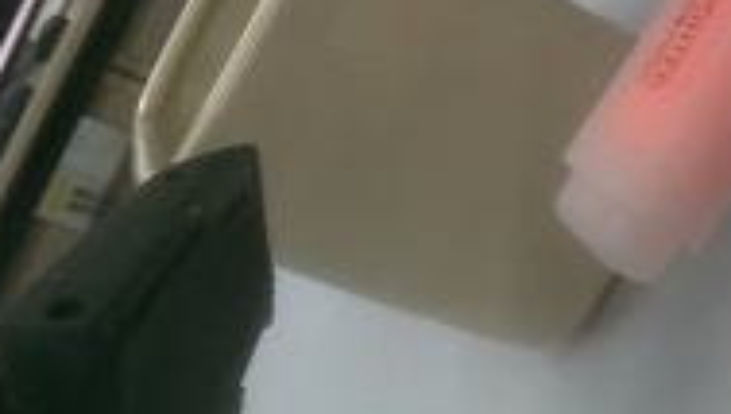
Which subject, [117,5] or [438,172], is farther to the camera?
[117,5]

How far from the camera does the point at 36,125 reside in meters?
1.384

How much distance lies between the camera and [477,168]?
0.573ft

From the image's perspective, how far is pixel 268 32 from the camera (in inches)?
5.95

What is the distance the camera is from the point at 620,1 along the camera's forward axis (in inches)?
9.67

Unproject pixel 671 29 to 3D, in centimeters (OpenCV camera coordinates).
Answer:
(4.0, -2.3, 10.4)

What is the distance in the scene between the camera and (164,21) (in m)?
1.510

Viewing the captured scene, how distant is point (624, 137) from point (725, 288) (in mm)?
88

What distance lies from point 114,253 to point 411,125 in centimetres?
9.5

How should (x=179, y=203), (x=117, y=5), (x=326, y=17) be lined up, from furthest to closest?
(x=117, y=5), (x=326, y=17), (x=179, y=203)

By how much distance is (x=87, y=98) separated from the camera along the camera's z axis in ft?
4.535

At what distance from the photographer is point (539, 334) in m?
0.204

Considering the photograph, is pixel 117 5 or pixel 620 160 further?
pixel 117 5

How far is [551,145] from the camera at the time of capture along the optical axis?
0.178 metres

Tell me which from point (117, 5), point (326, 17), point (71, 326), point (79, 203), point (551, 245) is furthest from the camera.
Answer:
point (79, 203)

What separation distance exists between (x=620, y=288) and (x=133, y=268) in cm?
15.3

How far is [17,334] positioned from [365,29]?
0.330 ft

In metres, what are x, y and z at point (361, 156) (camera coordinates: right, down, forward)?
(0.000, -0.010, 0.166)

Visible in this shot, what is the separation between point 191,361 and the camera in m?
0.081

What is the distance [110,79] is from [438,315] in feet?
4.484

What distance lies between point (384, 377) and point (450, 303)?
0.101 metres

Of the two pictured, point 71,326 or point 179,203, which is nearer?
point 71,326

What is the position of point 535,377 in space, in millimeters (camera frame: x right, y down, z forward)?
(45, 45, 221)
